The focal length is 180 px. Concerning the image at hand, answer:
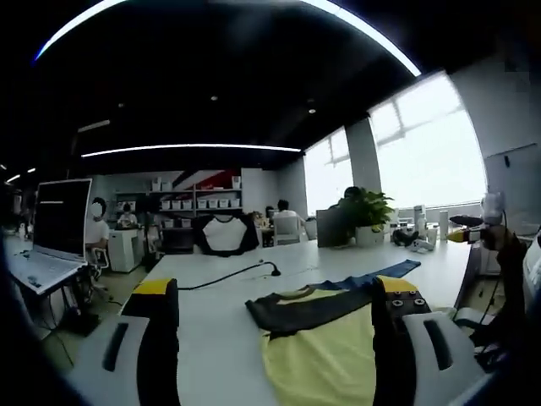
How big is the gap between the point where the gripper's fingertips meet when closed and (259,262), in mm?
792

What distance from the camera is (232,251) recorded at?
1075 millimetres

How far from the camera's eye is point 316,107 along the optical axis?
110.60 inches

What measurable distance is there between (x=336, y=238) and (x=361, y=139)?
2473 millimetres

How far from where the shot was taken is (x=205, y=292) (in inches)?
19.07

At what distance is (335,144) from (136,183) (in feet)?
19.067

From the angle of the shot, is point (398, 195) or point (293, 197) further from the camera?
point (293, 197)

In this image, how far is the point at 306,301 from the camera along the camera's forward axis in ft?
1.346

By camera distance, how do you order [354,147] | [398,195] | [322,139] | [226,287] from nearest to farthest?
[226,287] < [398,195] < [354,147] < [322,139]

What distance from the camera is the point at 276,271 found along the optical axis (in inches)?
25.66

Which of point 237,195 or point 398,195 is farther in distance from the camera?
point 237,195

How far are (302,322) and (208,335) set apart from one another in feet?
0.647

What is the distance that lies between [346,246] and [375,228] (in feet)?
0.751

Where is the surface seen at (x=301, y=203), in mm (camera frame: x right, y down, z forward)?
(687, 75, 4970)

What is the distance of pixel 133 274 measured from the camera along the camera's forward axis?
2.207 meters

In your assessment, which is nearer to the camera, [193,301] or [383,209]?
[193,301]

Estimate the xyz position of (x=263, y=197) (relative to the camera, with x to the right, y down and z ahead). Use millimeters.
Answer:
(-436, -105, 5700)

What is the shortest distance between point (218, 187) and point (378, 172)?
4454mm

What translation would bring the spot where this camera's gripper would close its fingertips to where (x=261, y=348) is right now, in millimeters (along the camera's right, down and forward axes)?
(-23, 201, 99)

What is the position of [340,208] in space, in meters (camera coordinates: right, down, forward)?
(0.422, 0.052, 1.134)

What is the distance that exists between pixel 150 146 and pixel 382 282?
174.48 inches

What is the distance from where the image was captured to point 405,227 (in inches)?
36.43

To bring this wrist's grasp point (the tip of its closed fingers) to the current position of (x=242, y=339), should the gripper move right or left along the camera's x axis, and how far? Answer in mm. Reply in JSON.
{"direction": "left", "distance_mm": 64}

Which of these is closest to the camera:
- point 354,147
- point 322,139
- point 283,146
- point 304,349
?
point 304,349

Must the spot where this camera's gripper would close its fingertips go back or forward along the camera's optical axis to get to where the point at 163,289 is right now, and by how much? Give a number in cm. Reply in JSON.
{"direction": "back", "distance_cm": 4.3}

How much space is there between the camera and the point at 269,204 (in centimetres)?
569.0

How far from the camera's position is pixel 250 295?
0.475 metres
